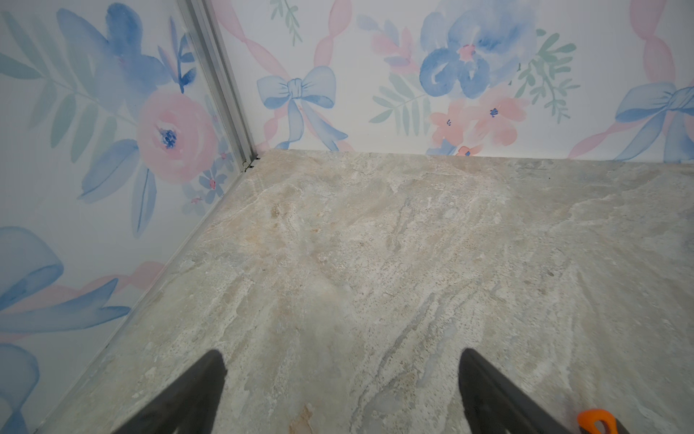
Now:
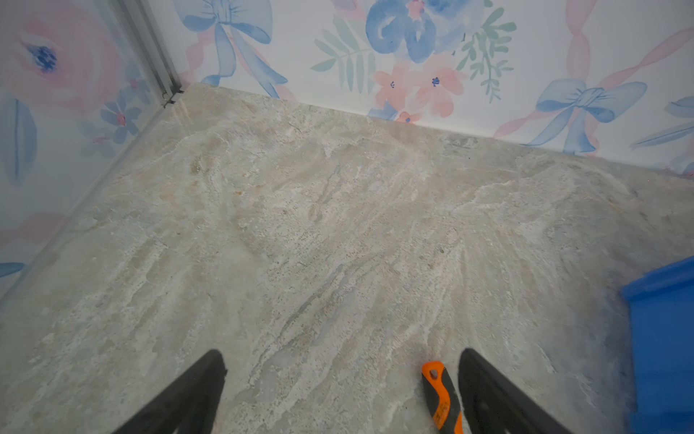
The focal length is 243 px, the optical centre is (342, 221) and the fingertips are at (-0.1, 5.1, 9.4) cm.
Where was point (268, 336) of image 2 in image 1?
[365, 374]
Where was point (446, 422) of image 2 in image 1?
out of view
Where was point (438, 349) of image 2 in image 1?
[589, 397]
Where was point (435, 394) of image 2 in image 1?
out of view
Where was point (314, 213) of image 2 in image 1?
[392, 244]
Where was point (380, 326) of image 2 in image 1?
[499, 364]
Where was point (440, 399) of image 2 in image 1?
out of view
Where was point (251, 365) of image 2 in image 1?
[350, 409]
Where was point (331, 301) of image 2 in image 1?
[430, 334]
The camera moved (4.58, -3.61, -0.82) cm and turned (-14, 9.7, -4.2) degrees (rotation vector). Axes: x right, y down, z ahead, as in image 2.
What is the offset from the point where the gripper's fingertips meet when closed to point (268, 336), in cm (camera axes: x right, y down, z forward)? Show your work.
In image 1: (365, 374)
Lens distortion: small
Without the rotation = (365, 374) rotated by (14, -9.7, 4.2) degrees = (315, 301)
Parallax in x = 315 - 268 = 47 px
Pixels from centre = 315 - 342 = -27 px
Depth = (focal length · move right - pixels from centre · move ahead) / parallax = (243 · 4.58 - (-27) · (-0.82)) / 47 = (1112.94 - 22.14) / 47 = 1090.8 / 47 = 23.2 cm
Right of the camera ≈ -7.0 cm
Down from the camera ≈ 10.2 cm
Offset = (right, down, depth) - fingertips = (-7.0, 10.2, 23.2) - (-0.1, 5.1, 9.4) = (-6.9, 5.1, 13.8) cm
Would the fingertips close on that exact spot? no
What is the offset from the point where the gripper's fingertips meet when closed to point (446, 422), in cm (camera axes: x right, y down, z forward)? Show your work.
In image 1: out of view, so can't triangulate
Depth ≈ 19.2 cm
Right of the camera ≈ 8.3 cm
Down from the camera ≈ 14.9 cm
Offset = (right, down, depth) - fingertips = (8.3, 14.9, 19.2) - (-0.1, 5.1, 9.4) = (8.4, 9.8, 9.8) cm
Would the fingertips close on that exact spot? no
